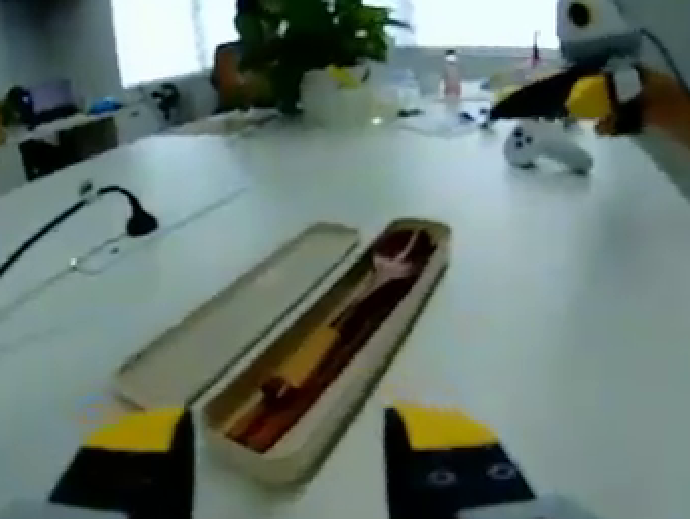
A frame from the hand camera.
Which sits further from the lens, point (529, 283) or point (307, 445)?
Point (529, 283).
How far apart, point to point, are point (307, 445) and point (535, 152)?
503 millimeters.
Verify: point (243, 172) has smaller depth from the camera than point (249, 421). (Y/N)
N.
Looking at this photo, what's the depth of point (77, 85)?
3685 millimeters.
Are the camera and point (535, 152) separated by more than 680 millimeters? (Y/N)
N.
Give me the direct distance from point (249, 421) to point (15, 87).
3919 millimeters.
